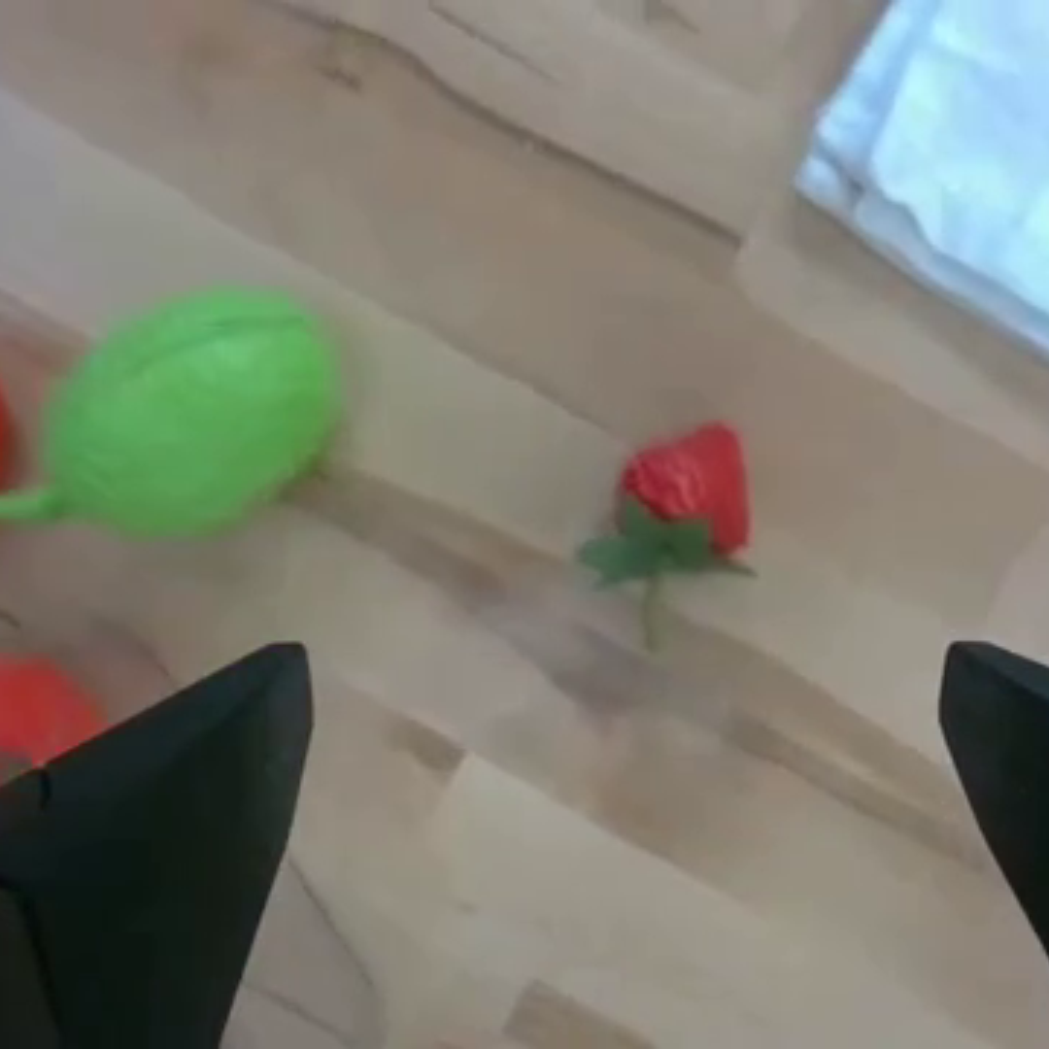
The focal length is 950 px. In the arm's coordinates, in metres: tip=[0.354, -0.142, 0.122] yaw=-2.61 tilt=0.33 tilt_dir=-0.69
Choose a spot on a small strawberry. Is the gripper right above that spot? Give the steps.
Small strawberry: at (680, 520)
Where the gripper would land: (665, 576)
Error right in the image ≈ 0.004 m
Error up in the image ≈ 0.015 m
Image right, in the arm's axes = (cos(yaw), sin(yaw)) = (cos(-2.61), sin(-2.61)) = (-0.862, -0.507)
Image up, in the arm's axes = (-sin(yaw), cos(yaw)) = (0.507, -0.862)
Move = error right × image right + error up × image up = 0.004 × (-0.862, -0.507) + 0.015 × (0.507, -0.862) = (0.004, -0.015) m
Target = tip + move = (0.354, -0.142) + (0.004, -0.015) = (0.358, -0.157) m
Distance to move = √(0.004² + (-0.015)²) = 0.016 m
Lined up (within 0.02 m)? 0.016 < 0.02, so yes
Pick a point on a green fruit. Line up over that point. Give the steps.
Green fruit: at (196, 409)
Where the gripper would land: (665, 576)
Error right in the image ≈ -0.097 m
Error up in the image ≈ 0.037 m
Image right, in the arm's axes = (cos(yaw), sin(yaw)) = (cos(-2.61), sin(-2.61)) = (-0.862, -0.507)
Image up, in the arm's axes = (-sin(yaw), cos(yaw)) = (0.507, -0.862)
Move = error right × image right + error up × image up = -0.097 × (-0.862, -0.507) + 0.037 × (0.507, -0.862) = (0.102, 0.017) m
Target = tip + move = (0.354, -0.142) + (0.102, 0.017) = (0.456, -0.125) m
Distance to move = √(0.102² + 0.017²) = 0.103 m
Already lined up (within 0.02 m)? 0.103 ≥ 0.02, so no
